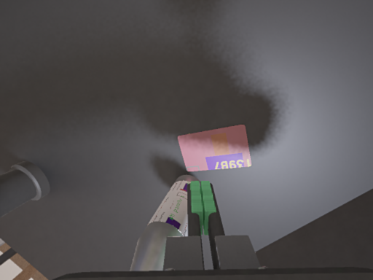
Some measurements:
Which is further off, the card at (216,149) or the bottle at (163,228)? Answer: The card is further away.
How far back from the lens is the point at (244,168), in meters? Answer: About 0.195 m.
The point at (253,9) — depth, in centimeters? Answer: About 14.2 cm from the camera.
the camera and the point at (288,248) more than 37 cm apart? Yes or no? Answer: yes
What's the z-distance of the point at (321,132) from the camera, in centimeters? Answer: About 15.8 cm.
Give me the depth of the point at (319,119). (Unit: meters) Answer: 0.155 m or so.
